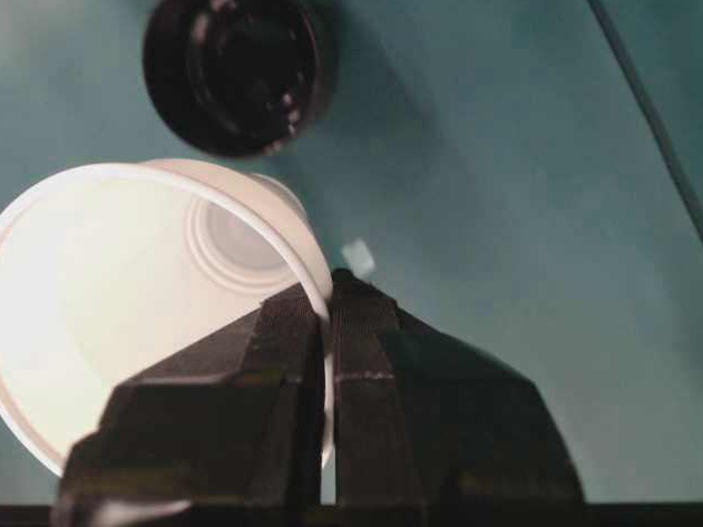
Find which of the spot at pixel (203, 355) and the lifted cup seen at (107, 285) lies farther from the camera.
lifted cup seen at (107, 285)
dist the lifted cup seen at (107, 285) to the spot at pixel (558, 163)? (in centimetres) Digits only.
24.3
Is the spot at pixel (61, 145) less than 19 cm from the camera? Reply YES or NO.
NO.
How far does the camera sit from the spot at pixel (567, 175)? (in centimetres) Digits only.
33.6
Report the depth value at the spot at pixel (496, 228). (in centimetres) Digits only.
34.8
At what distance from the camera does the spot at pixel (12, 126) appear? (in centimetres) Digits only.
36.6
